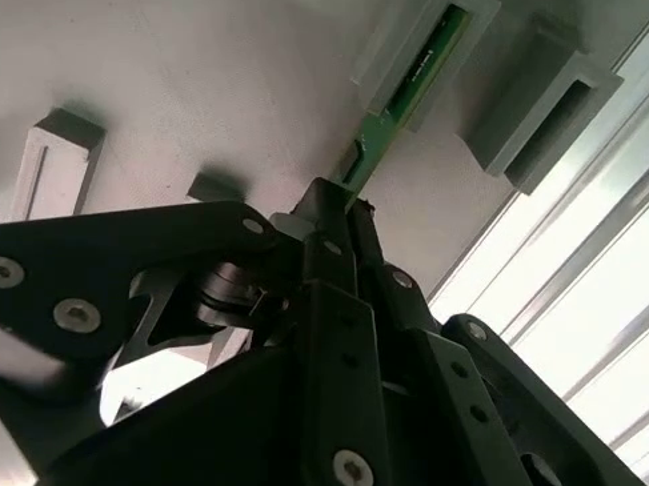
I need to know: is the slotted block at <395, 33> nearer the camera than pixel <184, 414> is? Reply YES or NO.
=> NO
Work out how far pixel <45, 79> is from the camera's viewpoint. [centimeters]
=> about 14.7cm
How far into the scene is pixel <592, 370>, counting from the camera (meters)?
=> about 0.214m
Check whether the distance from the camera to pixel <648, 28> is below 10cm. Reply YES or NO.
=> NO
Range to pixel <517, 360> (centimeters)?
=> about 11.9cm
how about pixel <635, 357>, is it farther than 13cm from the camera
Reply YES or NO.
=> YES
